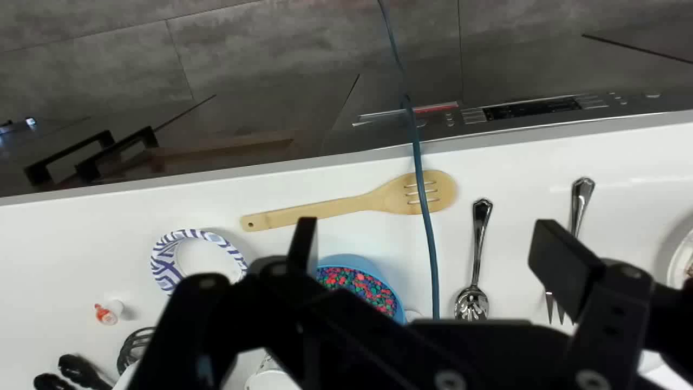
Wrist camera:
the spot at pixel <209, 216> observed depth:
22.5 in
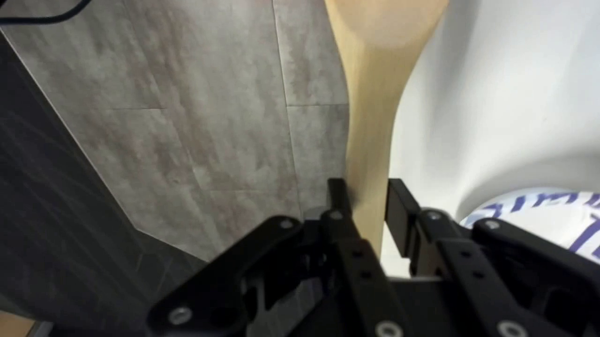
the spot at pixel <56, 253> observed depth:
86.4 in
